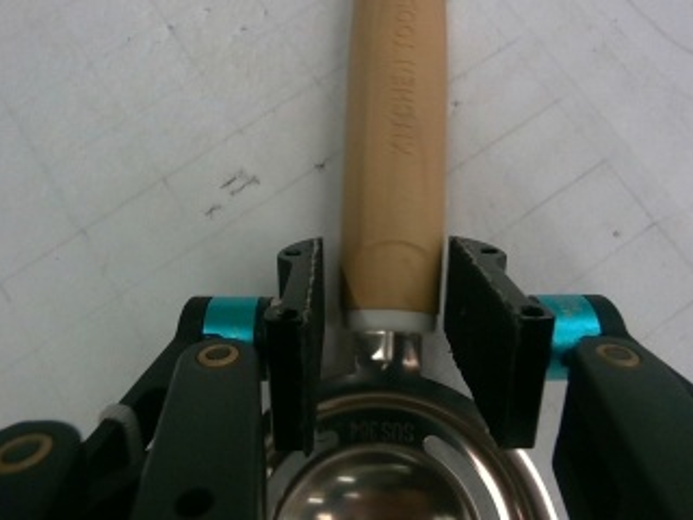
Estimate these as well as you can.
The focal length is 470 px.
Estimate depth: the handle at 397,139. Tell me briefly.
The z-distance from the camera to the handle at 397,139 is 4 in.
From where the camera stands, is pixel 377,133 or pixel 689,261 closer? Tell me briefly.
Comparing pixel 377,133 and pixel 689,261, the smaller distance from the camera belongs to pixel 377,133.
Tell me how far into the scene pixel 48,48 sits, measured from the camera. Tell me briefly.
Seen from the camera, pixel 48,48 lies at a depth of 5 in.
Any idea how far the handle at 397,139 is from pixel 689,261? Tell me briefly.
A straight line from the handle at 397,139 to pixel 689,261 would be 3 in long.
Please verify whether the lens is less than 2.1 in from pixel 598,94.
nope
